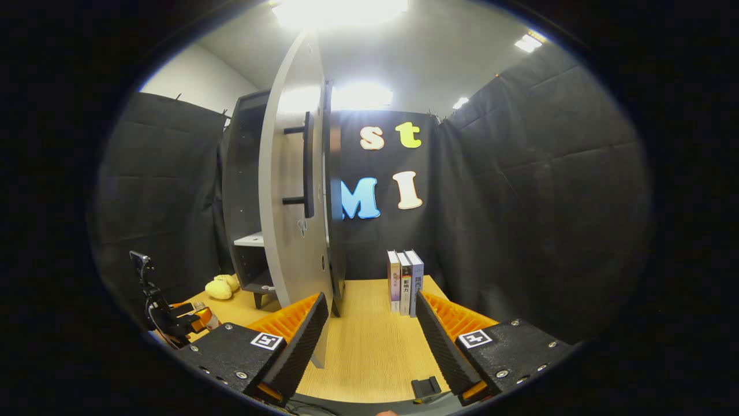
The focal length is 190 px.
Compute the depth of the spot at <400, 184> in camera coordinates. I'd say 1180mm.
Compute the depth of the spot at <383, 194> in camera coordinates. I'd say 1169mm.
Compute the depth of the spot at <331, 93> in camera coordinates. I'd say 469mm.
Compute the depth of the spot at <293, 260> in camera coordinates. I'd say 213mm.
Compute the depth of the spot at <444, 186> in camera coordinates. I'd say 1131mm.
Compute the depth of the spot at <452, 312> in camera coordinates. I'd say 101mm.
